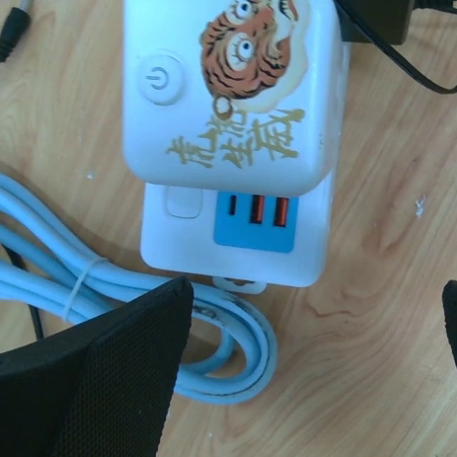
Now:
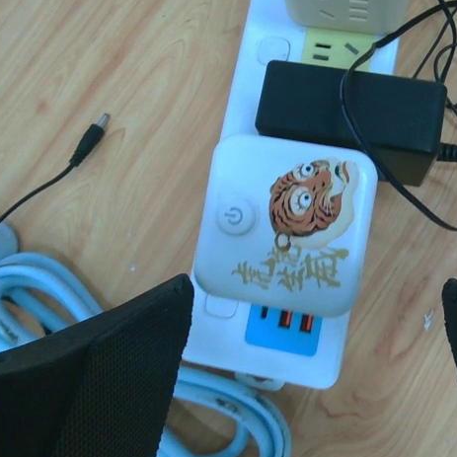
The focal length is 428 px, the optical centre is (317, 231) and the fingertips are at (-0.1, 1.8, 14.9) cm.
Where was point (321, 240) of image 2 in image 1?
[269, 100]
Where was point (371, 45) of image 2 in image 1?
out of view
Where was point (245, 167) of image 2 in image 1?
[164, 15]
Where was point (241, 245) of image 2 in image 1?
[173, 116]
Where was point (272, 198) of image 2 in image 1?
[204, 52]
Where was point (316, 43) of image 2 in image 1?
out of view
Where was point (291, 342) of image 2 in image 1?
[266, 238]
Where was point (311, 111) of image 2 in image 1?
out of view
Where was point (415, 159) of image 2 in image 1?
out of view
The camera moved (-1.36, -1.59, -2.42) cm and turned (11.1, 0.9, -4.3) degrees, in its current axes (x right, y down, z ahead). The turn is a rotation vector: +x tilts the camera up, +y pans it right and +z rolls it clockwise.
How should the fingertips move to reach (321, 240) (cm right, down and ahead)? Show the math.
In image 1: (269, 100)
Lens distortion: small
Without the rotation = (269, 100) rotated by (-11.1, -0.9, 4.3) degrees = (271, 183)
Disparity in y = 183 - 240 = -57 px
Pixels from centre = 183 - 231 = -48 px
Depth = (focal length * move down - pixels from centre * move ahead) / disparity = (428 * (-1.59) - (-48) * (-2.42)) / (-57) = (-680.52 - 116.16) / (-57) = -796.68 / (-57) = 14.0 cm
Right of the camera = (x - centre x) * depth / focal length = (321 - 317) * 14.0 / 428 = 0.1 cm
Down from the camera = (y - centre y) * depth / focal length = (240 - 231) * 14.0 / 428 = 0.3 cm
From the fingertips = (right, down, depth) - fingertips = (0.1, 0.3, 14.0) - (-0.1, 1.8, 14.9) = (0.2, -1.5, -0.9) cm
Between the fingers? maybe
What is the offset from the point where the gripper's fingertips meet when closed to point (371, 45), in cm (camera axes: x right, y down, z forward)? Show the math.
In image 1: out of view, so can't triangulate
Depth by eye: about 20.6 cm
Right of the camera = (x - centre x) * depth / focal length = (371 - 317) * 20.6 / 428 = 2.6 cm
Down from the camera = (y - centre y) * depth / focal length = (45 - 231) * 20.6 / 428 = -9.0 cm
From the fingertips = (right, down, depth) - fingertips = (2.6, -9.0, 20.6) - (-0.1, 1.8, 14.9) = (2.7, -10.8, 5.7) cm
Between the fingers? no
